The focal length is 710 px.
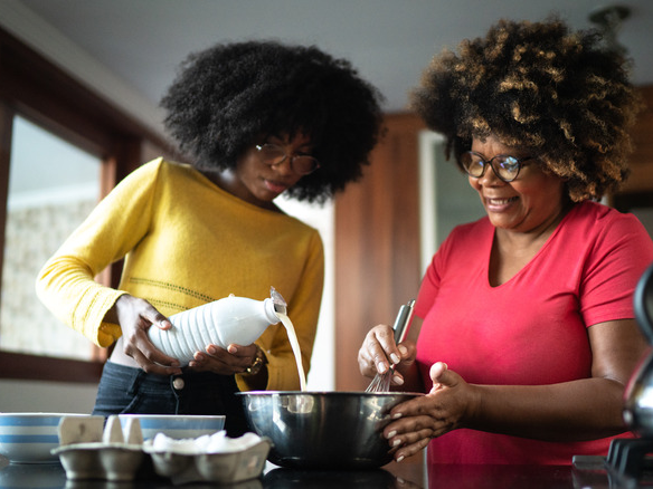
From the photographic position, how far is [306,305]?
65.1 inches

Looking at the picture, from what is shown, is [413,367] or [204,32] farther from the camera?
[204,32]

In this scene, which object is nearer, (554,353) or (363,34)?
(554,353)

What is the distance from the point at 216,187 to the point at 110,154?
7.88ft

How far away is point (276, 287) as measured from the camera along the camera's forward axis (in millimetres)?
1575

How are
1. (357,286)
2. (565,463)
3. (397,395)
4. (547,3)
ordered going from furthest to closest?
1. (357,286)
2. (547,3)
3. (565,463)
4. (397,395)

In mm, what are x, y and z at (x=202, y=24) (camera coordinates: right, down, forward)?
(-540, -966, 3130)

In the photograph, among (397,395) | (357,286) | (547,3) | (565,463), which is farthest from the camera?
(357,286)

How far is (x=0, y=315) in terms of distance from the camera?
9.85ft

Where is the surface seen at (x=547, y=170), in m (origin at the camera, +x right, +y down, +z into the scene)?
(0.43, -0.14, 1.36)

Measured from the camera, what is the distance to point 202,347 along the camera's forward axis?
1.17 m

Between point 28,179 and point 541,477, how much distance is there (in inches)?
116

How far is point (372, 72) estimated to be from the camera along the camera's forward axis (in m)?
3.62

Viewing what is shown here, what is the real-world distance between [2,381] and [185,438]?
7.09 ft

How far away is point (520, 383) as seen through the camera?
4.13 ft

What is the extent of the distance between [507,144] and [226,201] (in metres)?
0.63

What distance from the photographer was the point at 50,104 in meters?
3.30

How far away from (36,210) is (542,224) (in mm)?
2598

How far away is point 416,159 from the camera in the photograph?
4056mm

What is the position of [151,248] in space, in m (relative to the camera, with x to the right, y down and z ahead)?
(-0.37, 0.01, 1.50)

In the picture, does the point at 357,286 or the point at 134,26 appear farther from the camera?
the point at 357,286

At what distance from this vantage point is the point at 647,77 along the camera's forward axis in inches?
142

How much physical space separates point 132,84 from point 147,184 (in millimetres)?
2443
